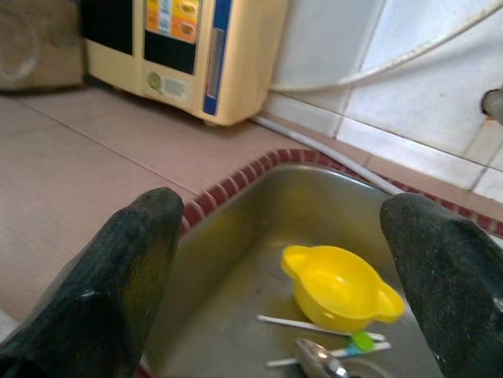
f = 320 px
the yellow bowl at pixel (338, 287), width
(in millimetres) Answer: Best guess: 123 millimetres.
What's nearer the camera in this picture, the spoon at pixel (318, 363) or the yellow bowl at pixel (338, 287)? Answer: It looks like the spoon is nearer.
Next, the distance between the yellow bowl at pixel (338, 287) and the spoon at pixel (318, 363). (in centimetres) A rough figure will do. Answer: Roughly 9 centimetres in a straight line.
